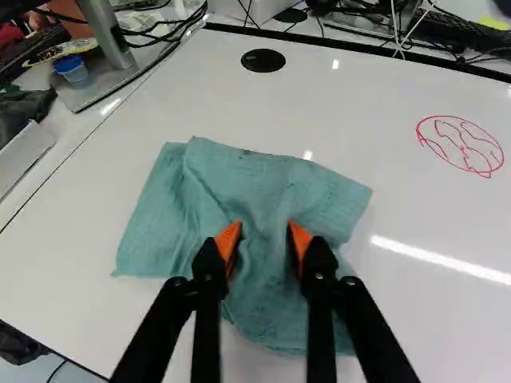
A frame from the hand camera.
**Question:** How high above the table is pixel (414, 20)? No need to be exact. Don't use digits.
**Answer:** Four centimetres.

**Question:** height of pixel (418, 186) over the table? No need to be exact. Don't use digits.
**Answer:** Zero centimetres.

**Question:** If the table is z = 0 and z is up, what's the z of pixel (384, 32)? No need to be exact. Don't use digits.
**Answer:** Two centimetres.

